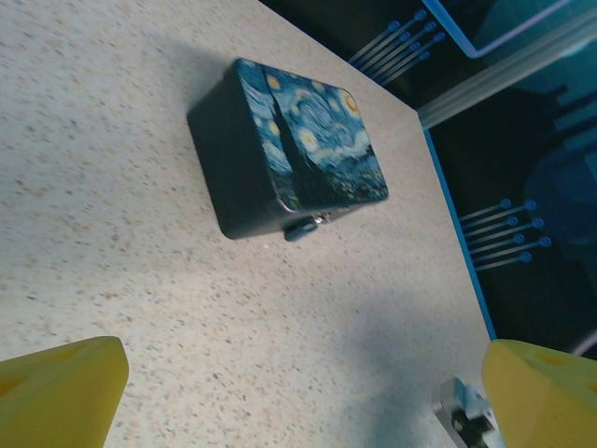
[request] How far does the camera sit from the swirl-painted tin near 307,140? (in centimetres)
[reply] Somewhere near 30.6 cm.
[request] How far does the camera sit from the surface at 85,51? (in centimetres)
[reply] Somewhere near 27.0 cm.
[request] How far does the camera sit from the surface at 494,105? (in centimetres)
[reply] Somewhere near 75.7 cm.
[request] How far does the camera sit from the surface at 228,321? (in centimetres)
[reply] Somewhere near 27.9 cm.
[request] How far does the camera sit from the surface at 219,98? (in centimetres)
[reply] Somewhere near 28.5 cm.
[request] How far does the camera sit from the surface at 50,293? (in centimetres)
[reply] Somewhere near 20.3 cm.
